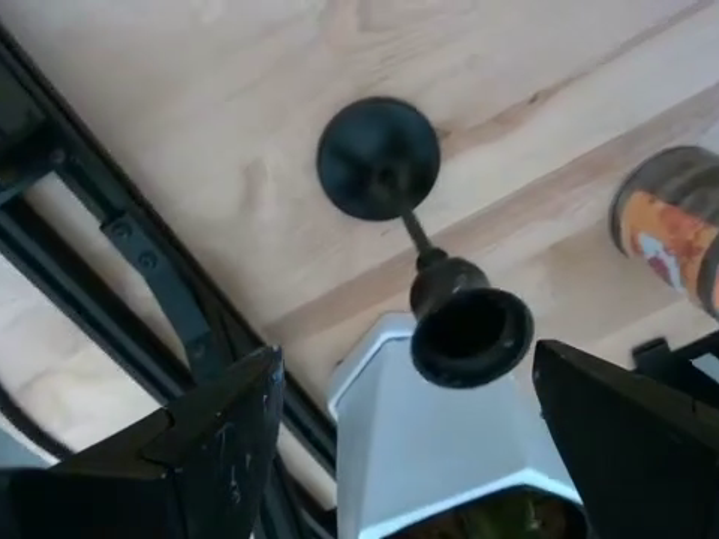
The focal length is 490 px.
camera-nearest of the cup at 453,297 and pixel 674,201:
the cup at 453,297
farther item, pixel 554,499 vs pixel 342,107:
pixel 342,107
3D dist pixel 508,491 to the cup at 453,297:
13.5 centimeters
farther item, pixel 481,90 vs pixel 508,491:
pixel 481,90
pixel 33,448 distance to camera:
37.0 centimeters
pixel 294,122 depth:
26.1 centimeters
